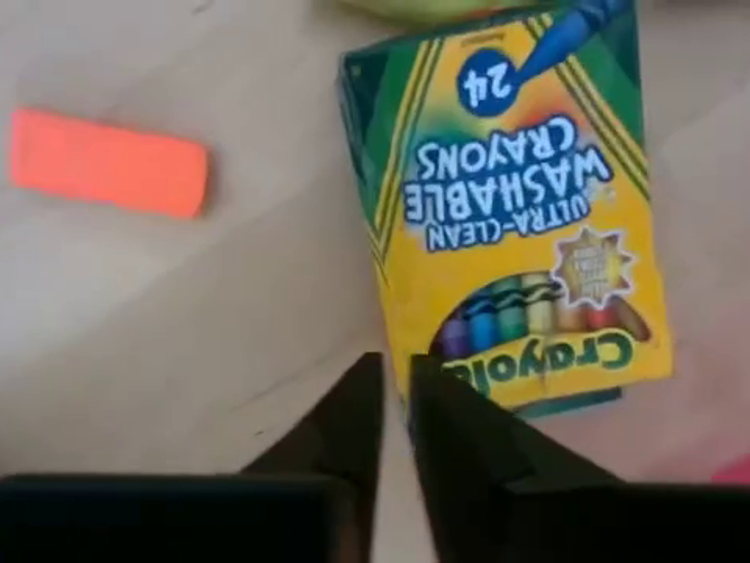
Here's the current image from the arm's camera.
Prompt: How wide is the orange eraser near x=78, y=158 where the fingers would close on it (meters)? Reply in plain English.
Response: The orange eraser near x=78, y=158 is approximately 0.020 m in width.

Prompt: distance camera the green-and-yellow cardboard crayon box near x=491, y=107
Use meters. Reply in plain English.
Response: Measured from the camera, the green-and-yellow cardboard crayon box near x=491, y=107 is 0.114 m away.

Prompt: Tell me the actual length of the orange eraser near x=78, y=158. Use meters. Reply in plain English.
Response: At its longest, the orange eraser near x=78, y=158 measures roughly 0.053 m.

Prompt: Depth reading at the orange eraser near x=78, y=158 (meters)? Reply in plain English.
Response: The camera sees the orange eraser near x=78, y=158 at a depth of 0.138 m.

